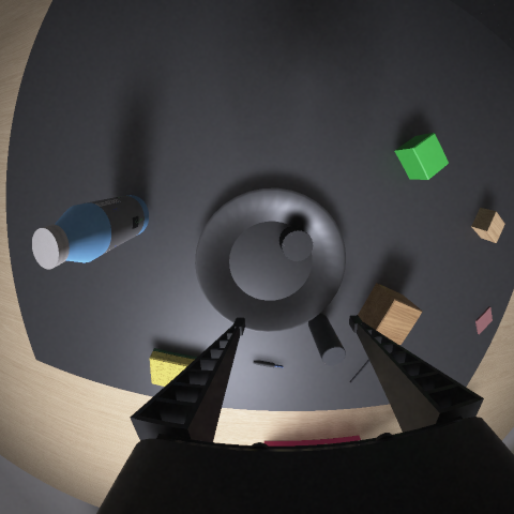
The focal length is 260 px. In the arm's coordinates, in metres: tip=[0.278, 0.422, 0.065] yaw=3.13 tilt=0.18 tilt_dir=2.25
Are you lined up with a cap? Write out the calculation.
Cap: pixel (296, 243)
Where the gripper would land: (277, 261)
Error right in the image ≈ 0.017 m
Error up in the image ≈ 0.029 m
Image right, in the arm's axes = (cos(yaw), sin(yaw)) = (cos(3.13), sin(3.13)) = (-1.000, 0.012)
Image up, in the arm's axes = (-sin(yaw), cos(yaw)) = (-0.012, -1.000)
Move = error right × image right + error up × image up = 0.017 × (-1.000, 0.012) + 0.029 × (-0.012, -1.000) = (-0.017, -0.029) m
Goal = tip + move = (0.278, 0.422) + (-0.017, -0.029) = (0.261, 0.393) m
Distance to move = √((-0.017)² + (-0.029)²) = 0.034 m
Lined up (within 0.02 m)? 0.034 ≥ 0.02, so no
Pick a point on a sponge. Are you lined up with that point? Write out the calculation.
Sponge: pixel (167, 365)
Where the gripper would land: (277, 261)
Error right in the image ≈ -0.158 m
Error up in the image ≈ -0.138 m
Image right, in the arm's axes = (cos(yaw), sin(yaw)) = (cos(3.13), sin(3.13)) = (-1.000, 0.012)
Image up, in the arm's axes = (-sin(yaw), cos(yaw)) = (-0.012, -1.000)
Move = error right × image right + error up × image up = -0.158 × (-1.000, 0.012) + (-0.138) × (-0.012, -1.000) = (0.160, 0.136) m
Goal = tip + move = (0.278, 0.422) + (0.160, 0.136) = (0.438, 0.558) m
Distance to move = √(0.160² + 0.136²) = 0.210 m
Lined up (within 0.02 m)? 0.210 ≥ 0.02, so no
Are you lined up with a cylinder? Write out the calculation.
Cylinder: pixel (327, 341)
Where the gripper would land: (277, 261)
Error right in the image ≈ 0.049 m
Error up in the image ≈ -0.078 m
Image right, in the arm's axes = (cos(yaw), sin(yaw)) = (cos(3.13), sin(3.13)) = (-1.000, 0.012)
Image up, in the arm's axes = (-sin(yaw), cos(yaw)) = (-0.012, -1.000)
Move = error right × image right + error up × image up = 0.049 × (-1.000, 0.012) + (-0.078) × (-0.012, -1.000) = (-0.048, 0.079) m
Goal = tip + move = (0.278, 0.422) + (-0.048, 0.079) = (0.230, 0.501) m
Distance to move = √((-0.048)² + 0.079²) = 0.092 m
Lined up (within 0.02 m)? 0.092 ≥ 0.02, so no
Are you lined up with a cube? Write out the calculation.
Cube: pixel (390, 313)
Where the gripper would land: (277, 261)
Error right in the image ≈ 0.132 m
Error up in the image ≈ -0.056 m
Image right, in the arm's axes = (cos(yaw), sin(yaw)) = (cos(3.13), sin(3.13)) = (-1.000, 0.012)
Image up, in the arm's axes = (-sin(yaw), cos(yaw)) = (-0.012, -1.000)
Move = error right × image right + error up × image up = 0.132 × (-1.000, 0.012) + (-0.056) × (-0.012, -1.000) = (-0.131, 0.058) m
Goal = tip + move = (0.278, 0.422) + (-0.131, 0.058) = (0.147, 0.480) m
Distance to move = √((-0.131)² + 0.058²) = 0.143 m
Lined up (within 0.02 m)? 0.143 ≥ 0.02, so no
